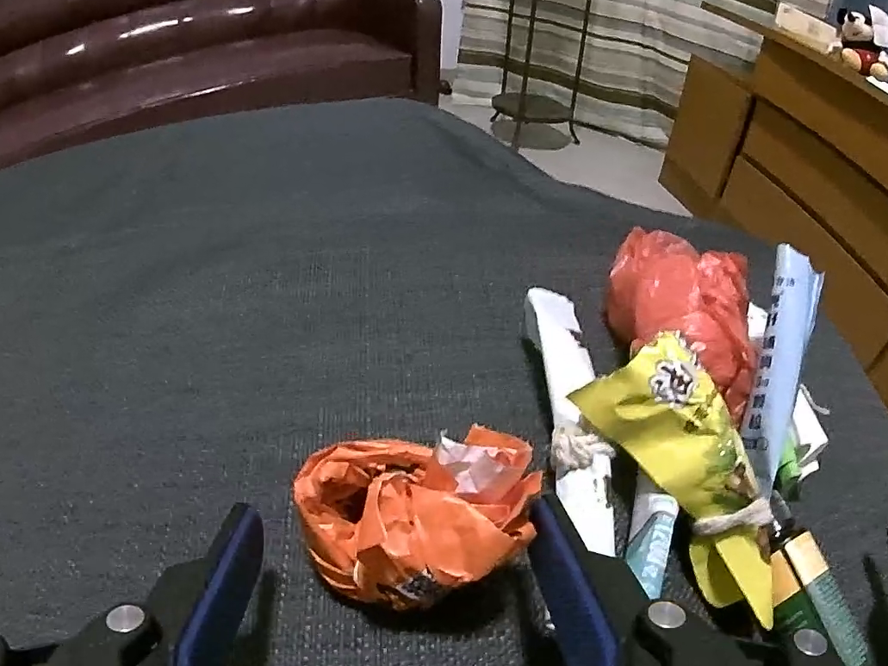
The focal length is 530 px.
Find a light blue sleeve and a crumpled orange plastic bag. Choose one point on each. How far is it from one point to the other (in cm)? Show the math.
Light blue sleeve: at (786, 353), depth ≈ 12.5 cm
Crumpled orange plastic bag: at (412, 525), depth ≈ 10.3 cm
Difference across the image ≈ 11.9 cm
Depth difference = 12.5 - 10.3 = 2.2 cm
Total distance = √(difference across the image² + depth difference²) = √(11.9² + 2.2²) = 12.1 cm
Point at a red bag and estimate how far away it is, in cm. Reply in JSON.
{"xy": [679, 310], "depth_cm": 15.2}
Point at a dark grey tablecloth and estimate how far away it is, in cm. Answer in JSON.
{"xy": [41, 362], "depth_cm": 17.8}
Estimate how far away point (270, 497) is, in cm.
14.5
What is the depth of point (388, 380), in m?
0.177
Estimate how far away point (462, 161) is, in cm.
33.5
